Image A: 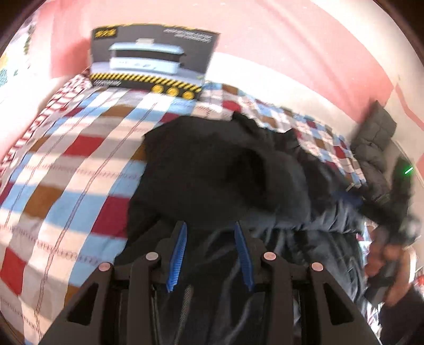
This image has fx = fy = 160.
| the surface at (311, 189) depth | 25 cm |
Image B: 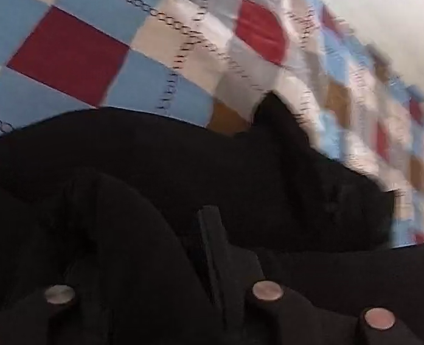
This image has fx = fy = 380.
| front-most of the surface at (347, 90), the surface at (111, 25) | the surface at (111, 25) |
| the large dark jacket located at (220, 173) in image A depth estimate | 24 cm |
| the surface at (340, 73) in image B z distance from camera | 50 cm |
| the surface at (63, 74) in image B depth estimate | 23 cm |
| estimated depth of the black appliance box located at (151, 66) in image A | 39 cm |
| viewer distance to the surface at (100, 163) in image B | 19 cm |
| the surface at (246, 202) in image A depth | 22 cm |
